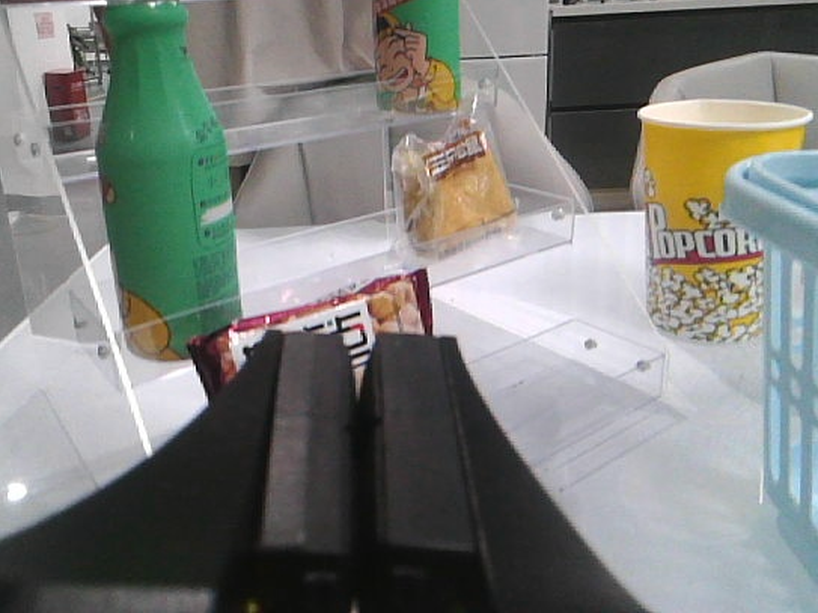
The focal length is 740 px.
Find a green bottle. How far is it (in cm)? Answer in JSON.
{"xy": [166, 163], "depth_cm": 35.9}
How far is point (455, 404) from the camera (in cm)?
9.5
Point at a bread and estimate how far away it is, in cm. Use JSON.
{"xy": [449, 184], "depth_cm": 49.5}
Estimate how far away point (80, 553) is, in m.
0.063
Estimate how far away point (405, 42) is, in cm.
53.9
